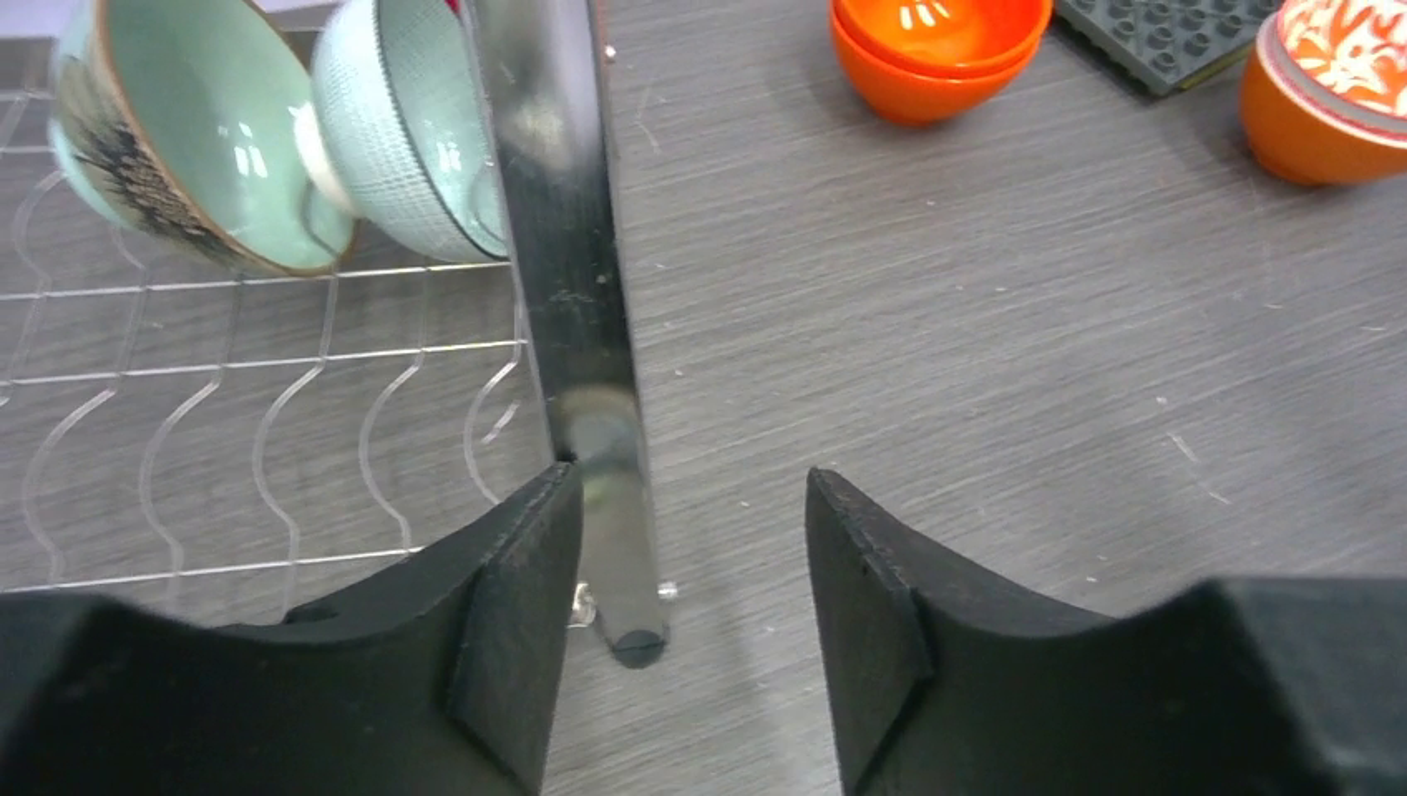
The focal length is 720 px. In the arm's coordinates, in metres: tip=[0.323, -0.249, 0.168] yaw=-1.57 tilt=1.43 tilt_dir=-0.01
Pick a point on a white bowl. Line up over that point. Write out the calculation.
White bowl: pixel (394, 136)
Going straight down, the gripper lands at: (676, 652)
Offset right in the image ≈ -0.099 m
Offset up in the image ≈ 0.137 m
Image right, in the arm's axes = (cos(yaw), sin(yaw)) = (cos(-1.57), sin(-1.57)) = (0.001, -1.000)
Image up, in the arm's axes = (-sin(yaw), cos(yaw)) = (1.000, 0.001)
Move = offset right * image right + offset up * image up = -0.099 * (0.001, -1.000) + 0.137 * (1.000, 0.001) = (0.137, 0.099) m
Target = tip + move = (0.323, -0.249) + (0.137, 0.099) = (0.460, -0.150) m
Distance to move = sqrt(0.137^2 + 0.099^2) = 0.169 m
Lined up already (within 0.02 m)? 0.169 >= 0.02, so no
